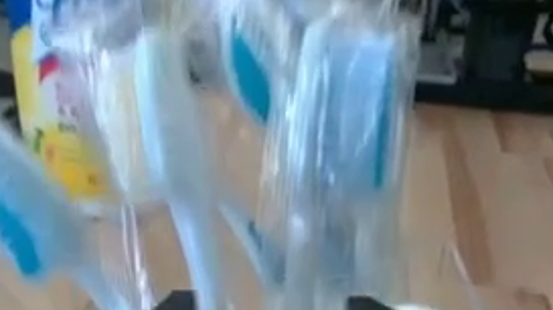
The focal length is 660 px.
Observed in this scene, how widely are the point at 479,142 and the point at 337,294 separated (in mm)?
426

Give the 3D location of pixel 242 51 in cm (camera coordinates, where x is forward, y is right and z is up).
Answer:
(14.3, -0.8, 2.2)

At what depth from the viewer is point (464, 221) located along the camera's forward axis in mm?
422

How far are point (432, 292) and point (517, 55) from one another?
12.38 inches

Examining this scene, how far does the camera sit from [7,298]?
1.017ft

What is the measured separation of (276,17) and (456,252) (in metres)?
0.28

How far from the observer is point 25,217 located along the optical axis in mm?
119

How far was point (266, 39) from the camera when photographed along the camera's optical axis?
0.461 ft

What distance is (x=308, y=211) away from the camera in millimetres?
132

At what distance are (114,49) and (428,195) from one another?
0.35m

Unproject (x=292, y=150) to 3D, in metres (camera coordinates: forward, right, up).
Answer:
(0.132, 0.003, 0.001)

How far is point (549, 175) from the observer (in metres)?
0.49

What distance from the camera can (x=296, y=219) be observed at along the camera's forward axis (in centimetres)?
13.2

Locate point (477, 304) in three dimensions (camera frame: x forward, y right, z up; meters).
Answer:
(0.344, 0.102, -0.078)

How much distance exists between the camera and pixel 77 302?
31.9cm

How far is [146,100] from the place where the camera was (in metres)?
0.13
